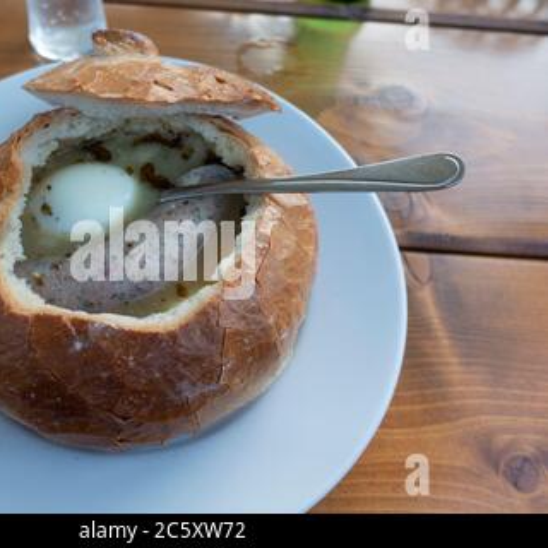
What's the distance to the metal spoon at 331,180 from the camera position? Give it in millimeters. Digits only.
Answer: 493
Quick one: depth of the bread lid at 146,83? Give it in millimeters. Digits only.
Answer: 489
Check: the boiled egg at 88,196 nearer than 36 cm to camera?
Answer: No.
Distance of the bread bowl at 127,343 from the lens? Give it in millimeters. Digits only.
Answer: 443
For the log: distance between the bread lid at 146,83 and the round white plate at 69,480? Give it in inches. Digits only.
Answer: 6.9
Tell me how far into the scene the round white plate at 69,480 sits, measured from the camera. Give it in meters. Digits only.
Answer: 0.460
